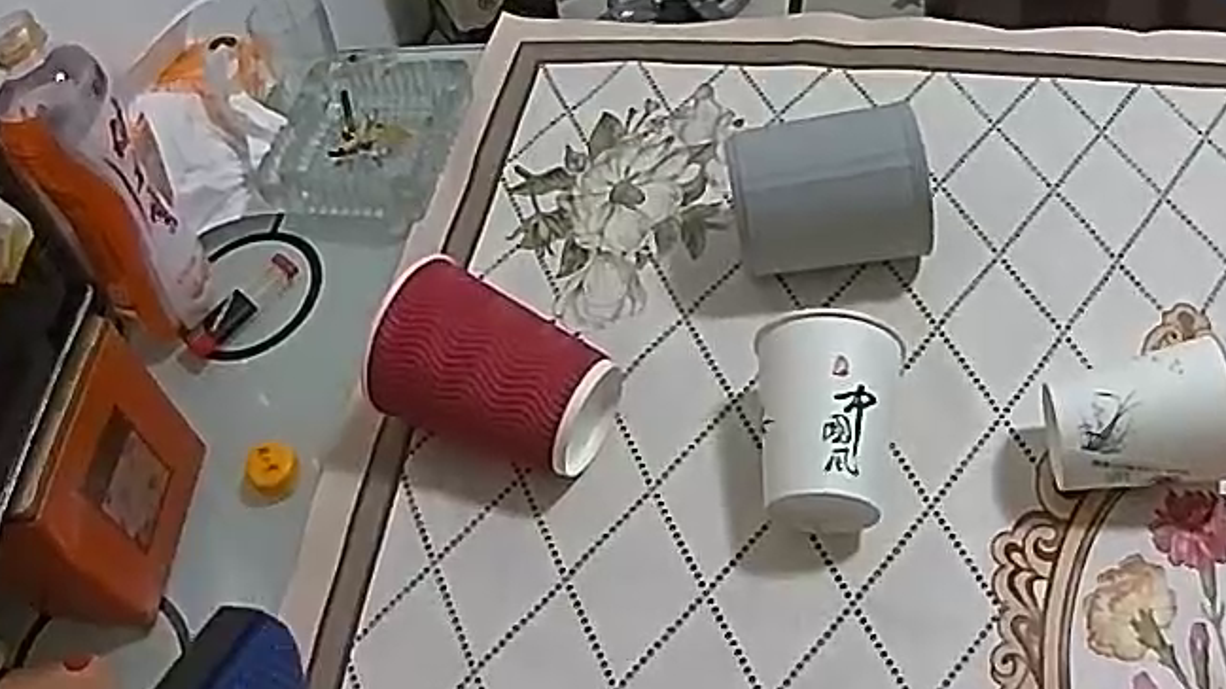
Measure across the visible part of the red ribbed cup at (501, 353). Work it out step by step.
Physical span ≈ 7.3 cm
Edge pixels: (460, 440), (524, 305)
Span in the image = √((524 - 460)² + (440 - 305)²) = 149 px
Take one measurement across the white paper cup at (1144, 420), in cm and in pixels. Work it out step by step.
Physical span ≈ 6.0 cm
Edge pixels: (1141, 354), (1148, 483)
Span in the image = √((1148 - 1141)² + (483 - 354)²) = 129 px
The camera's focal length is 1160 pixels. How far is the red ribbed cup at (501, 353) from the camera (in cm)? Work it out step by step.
Depth = focal length · physical span / span in the image = 1160 · 7.3 / 149 = 56.8 cm
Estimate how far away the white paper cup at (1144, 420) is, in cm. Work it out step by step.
Depth = focal length · physical span / span in the image = 1160 · 6.0 / 129 = 54.0 cm
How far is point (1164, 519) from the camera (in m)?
0.538
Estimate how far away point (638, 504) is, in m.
0.564
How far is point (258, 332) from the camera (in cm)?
65.2
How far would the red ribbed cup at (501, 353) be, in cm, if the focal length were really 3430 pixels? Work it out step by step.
Depth = focal length · physical span / span in the image = 3430 · 7.3 / 149 = 168.0 cm
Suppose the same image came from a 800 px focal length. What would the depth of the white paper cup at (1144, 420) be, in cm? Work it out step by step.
Depth = focal length · physical span / span in the image = 800 · 6.0 / 129 = 37.2 cm
